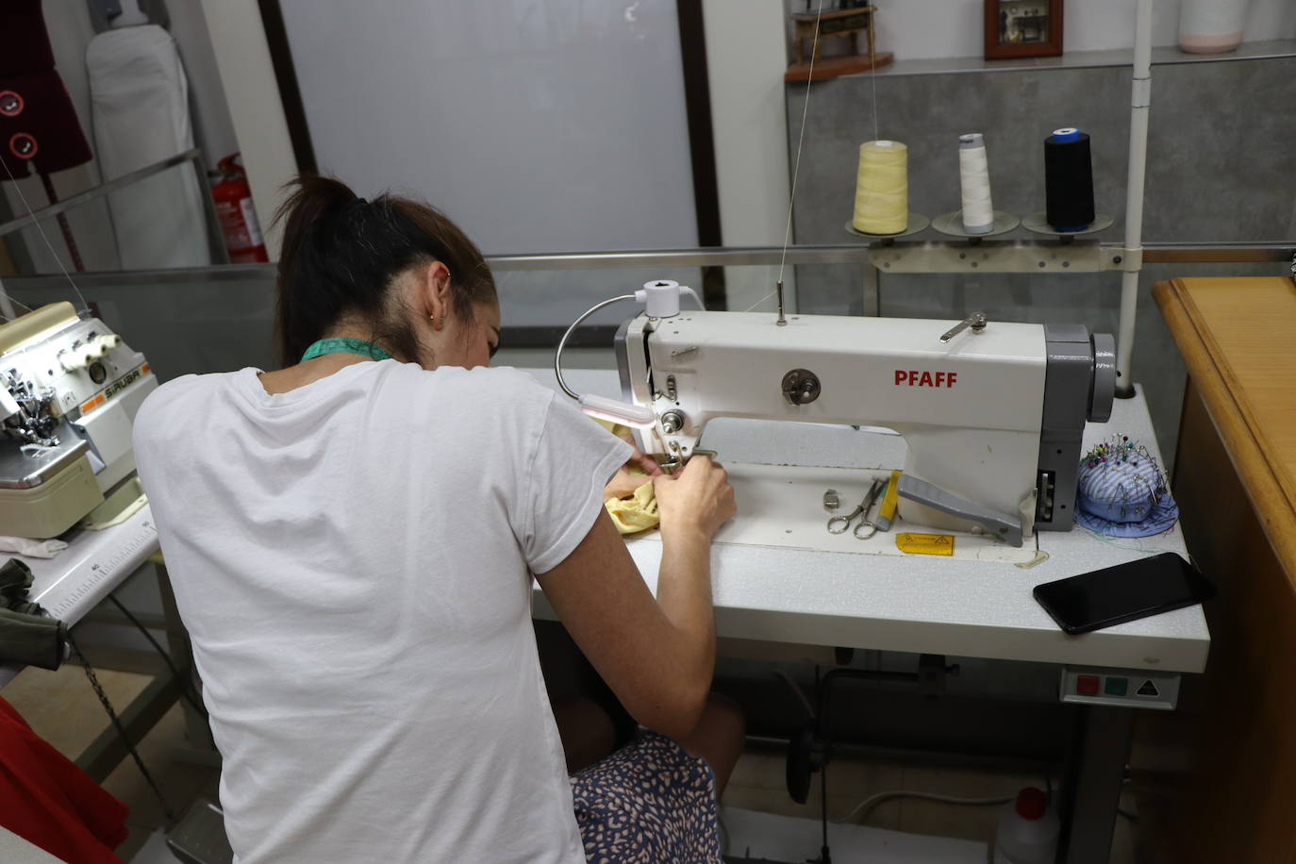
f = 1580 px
Depth estimate for the yellow thread cone at (882, 188), please. Use feet.
6.4 ft
please estimate depth for the white spool holder at (908, 228)
Use feet.
6.5 ft
Quick one: the spot at pixel (517, 547) nearer the lens than the black smartphone at (1123, 592)?
Yes
I'm trying to tell which is farther from the camera, the spot at pixel (544, 517) or the spot at pixel (1073, 559).
The spot at pixel (1073, 559)
distance camera the spot at pixel (993, 360)
Use feet.
5.3 ft
How much distance lies between the black smartphone at (1123, 592) and the white spool holder at (908, 228), point to point? Use feet.
1.9 ft
